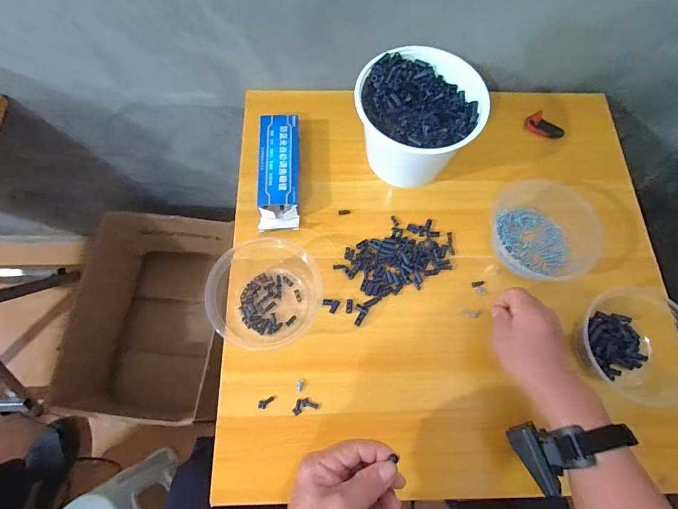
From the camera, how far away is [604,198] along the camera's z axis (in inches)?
22.15

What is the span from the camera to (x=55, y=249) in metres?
1.153

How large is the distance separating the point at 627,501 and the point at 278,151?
545 mm

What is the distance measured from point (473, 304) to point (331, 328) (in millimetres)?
191

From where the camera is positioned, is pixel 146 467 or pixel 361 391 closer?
pixel 361 391

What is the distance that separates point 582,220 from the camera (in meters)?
0.499

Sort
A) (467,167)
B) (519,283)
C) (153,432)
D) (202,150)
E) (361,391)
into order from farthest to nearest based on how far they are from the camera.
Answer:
(153,432), (202,150), (467,167), (519,283), (361,391)

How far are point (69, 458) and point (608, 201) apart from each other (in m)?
1.228

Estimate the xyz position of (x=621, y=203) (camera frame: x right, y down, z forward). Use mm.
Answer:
(412, -72, 552)

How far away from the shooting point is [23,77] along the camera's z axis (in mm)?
625

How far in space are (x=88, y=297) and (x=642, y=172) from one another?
1217mm

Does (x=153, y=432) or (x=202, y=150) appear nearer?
(x=202, y=150)

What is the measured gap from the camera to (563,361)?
0.386 m

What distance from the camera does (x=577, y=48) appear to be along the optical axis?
0.570 m

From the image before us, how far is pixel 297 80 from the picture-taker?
0.641 metres

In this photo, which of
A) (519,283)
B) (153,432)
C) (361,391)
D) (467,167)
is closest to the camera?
(361,391)

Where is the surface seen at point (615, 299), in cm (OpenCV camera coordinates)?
(36.2, 6.0, 48.6)

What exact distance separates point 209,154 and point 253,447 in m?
0.558

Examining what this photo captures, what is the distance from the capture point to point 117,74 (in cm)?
61.2

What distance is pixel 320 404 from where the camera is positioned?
0.454m

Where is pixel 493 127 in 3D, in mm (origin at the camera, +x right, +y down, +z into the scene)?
(245, -199, 612)

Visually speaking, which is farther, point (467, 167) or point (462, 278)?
point (467, 167)

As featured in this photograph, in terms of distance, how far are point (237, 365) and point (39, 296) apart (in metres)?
0.939
